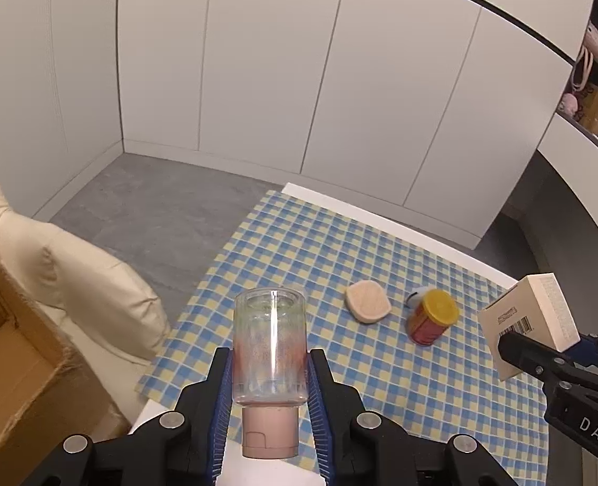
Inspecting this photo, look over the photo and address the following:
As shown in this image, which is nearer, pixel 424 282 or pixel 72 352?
pixel 72 352

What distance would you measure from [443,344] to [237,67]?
115.0 centimetres

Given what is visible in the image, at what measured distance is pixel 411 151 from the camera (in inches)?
47.26

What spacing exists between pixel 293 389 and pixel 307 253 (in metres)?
0.391

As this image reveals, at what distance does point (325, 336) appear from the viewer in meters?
0.392

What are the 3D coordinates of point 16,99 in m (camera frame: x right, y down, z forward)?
(-0.871, -0.501, 0.658)

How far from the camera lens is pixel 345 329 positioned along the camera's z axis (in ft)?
1.334

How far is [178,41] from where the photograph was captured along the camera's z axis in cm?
103.9

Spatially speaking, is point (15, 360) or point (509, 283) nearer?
point (15, 360)

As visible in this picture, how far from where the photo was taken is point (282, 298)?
11.4 cm

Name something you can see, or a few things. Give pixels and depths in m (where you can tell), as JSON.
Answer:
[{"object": "clear bottle", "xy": [269, 338]}, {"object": "peach puff", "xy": [368, 302], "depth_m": 0.426}, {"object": "yellow-lidded red jar", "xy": [432, 324], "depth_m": 0.380}]

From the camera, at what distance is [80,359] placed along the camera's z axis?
158mm

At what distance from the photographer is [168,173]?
1.342 metres

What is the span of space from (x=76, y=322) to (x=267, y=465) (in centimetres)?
30.9

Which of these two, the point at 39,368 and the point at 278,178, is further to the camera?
the point at 278,178

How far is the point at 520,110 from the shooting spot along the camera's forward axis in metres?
0.957

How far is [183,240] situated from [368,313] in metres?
0.835

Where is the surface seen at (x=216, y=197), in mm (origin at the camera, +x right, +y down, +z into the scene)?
(-330, -187, 1279)
